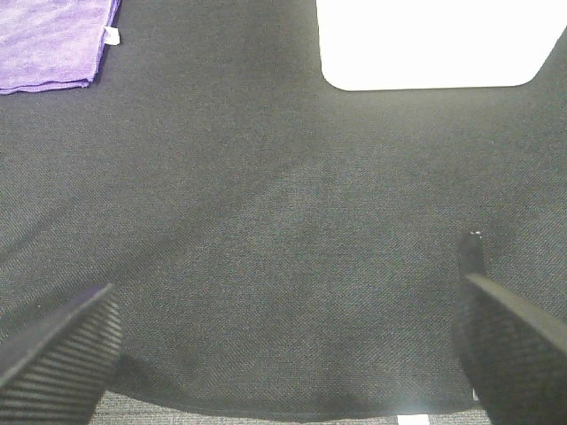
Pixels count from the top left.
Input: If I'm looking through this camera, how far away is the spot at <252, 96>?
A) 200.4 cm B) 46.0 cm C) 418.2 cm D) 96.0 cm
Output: B
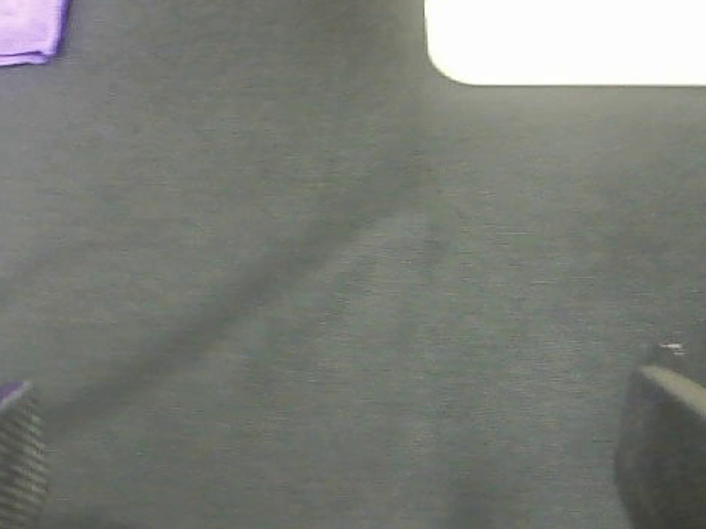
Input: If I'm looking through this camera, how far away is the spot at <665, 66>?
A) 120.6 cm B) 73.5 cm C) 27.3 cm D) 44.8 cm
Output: D
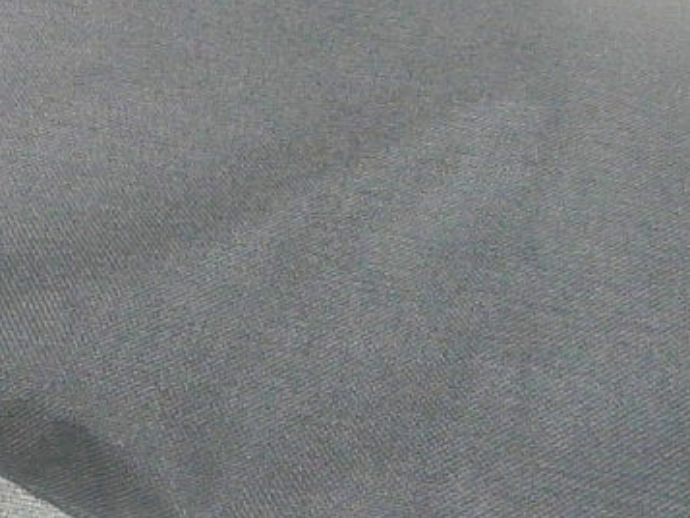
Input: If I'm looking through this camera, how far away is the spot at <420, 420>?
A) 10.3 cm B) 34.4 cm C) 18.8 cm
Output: B
